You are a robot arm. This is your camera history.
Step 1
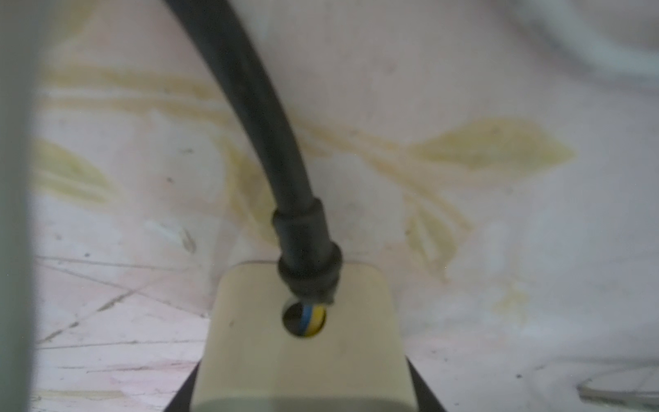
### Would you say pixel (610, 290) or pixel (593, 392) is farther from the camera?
pixel (593, 392)

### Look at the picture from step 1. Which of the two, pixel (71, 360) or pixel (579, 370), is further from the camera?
pixel (579, 370)

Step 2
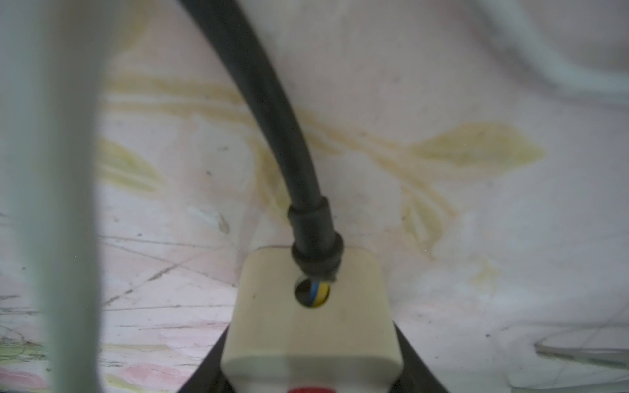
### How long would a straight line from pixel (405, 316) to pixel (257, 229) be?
~8.1 cm

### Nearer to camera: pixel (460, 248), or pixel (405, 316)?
pixel (460, 248)

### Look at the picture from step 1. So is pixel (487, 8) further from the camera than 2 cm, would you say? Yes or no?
yes

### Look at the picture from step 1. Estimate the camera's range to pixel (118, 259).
~6.8 cm

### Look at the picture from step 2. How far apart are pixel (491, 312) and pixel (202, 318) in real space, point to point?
~13.2 cm

